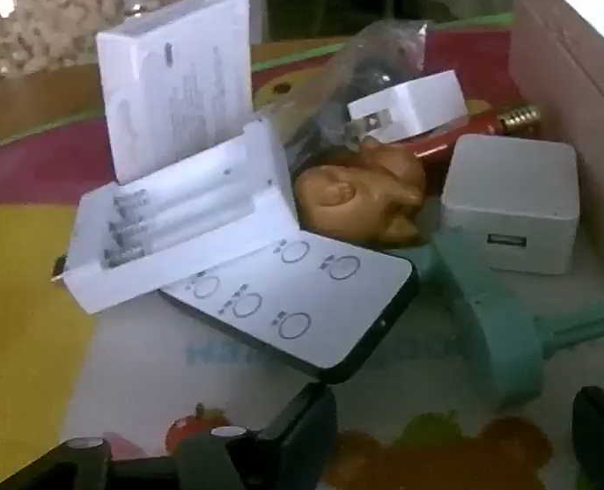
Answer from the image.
> farther from camera: the surface at (412, 374) or the surface at (77, 187)?
surface at (77, 187)
> What distance separates the surface at (333, 349) from the camera (mm)?
161
> Give the depth of the surface at (55, 113) relative to the camera. [mm]
364
> The surface at (186, 354) is how far from the camera (mm)?
192
> From the surface at (186, 354), how far is the surface at (412, 374) (mm)?
67
